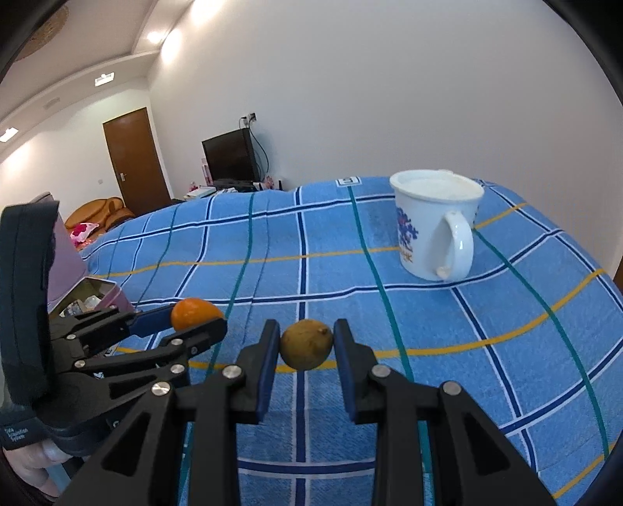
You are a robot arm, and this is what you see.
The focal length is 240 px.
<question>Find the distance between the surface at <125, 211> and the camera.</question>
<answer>About 277.5 cm.</answer>
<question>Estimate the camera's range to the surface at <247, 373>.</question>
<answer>About 7.9 cm.</answer>
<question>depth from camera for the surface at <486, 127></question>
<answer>About 67.3 cm.</answer>
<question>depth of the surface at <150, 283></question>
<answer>About 29.8 cm.</answer>
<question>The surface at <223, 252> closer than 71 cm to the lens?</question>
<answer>Yes.</answer>
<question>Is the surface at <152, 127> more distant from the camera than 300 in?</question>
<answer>No.</answer>
